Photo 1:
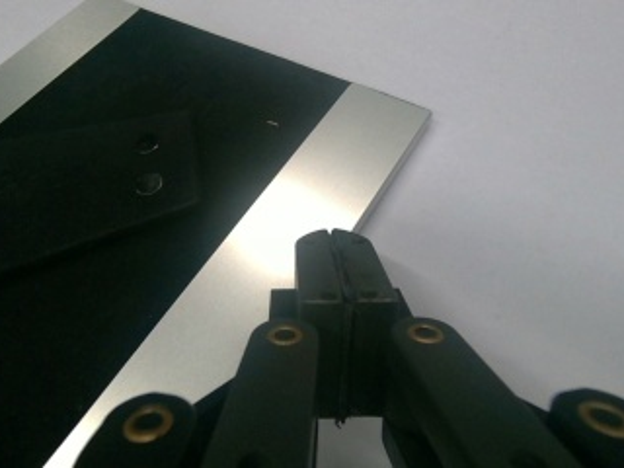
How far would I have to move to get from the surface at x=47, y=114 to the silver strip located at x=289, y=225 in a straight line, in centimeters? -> 10.2 centimeters
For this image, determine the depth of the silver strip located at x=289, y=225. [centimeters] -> 12.2 centimeters
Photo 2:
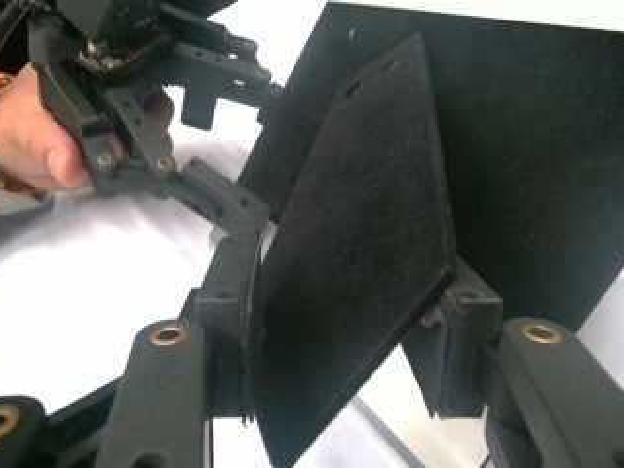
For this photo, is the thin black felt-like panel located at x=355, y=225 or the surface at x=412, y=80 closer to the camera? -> the thin black felt-like panel located at x=355, y=225
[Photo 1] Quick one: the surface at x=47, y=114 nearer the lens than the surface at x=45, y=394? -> no
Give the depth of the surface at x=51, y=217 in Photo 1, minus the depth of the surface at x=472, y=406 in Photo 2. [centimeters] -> 4.4 centimeters
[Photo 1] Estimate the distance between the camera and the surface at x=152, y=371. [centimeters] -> 8.4 centimeters
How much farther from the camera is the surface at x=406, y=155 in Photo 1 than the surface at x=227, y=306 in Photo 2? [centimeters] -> 6.4 centimeters
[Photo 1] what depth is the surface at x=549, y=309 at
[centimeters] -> 10.9 centimeters
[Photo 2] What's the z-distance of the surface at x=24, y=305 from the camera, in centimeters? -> 22.8 centimeters
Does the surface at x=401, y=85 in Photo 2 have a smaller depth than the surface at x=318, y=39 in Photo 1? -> yes
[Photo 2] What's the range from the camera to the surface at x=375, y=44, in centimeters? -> 17.0 centimeters
